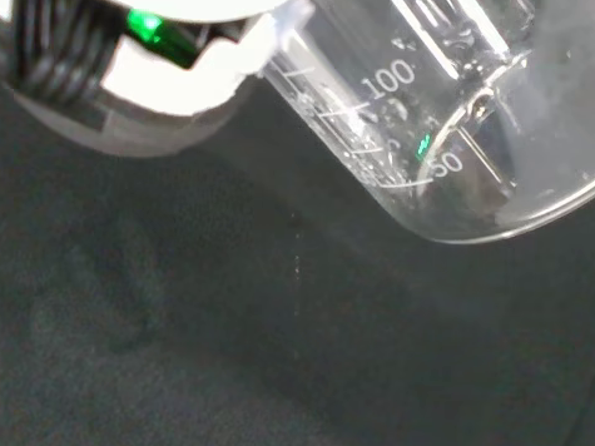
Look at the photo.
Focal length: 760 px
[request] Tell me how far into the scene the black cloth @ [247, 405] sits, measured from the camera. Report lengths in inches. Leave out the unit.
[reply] 10.8
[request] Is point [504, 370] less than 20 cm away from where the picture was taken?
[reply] No.
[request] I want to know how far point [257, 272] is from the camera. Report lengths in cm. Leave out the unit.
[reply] 27.4
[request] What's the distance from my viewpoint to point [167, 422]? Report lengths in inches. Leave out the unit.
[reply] 10.4
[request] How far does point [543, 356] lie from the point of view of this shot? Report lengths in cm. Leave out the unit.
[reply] 33.0
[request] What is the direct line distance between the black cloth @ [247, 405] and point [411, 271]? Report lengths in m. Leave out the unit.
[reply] 0.082
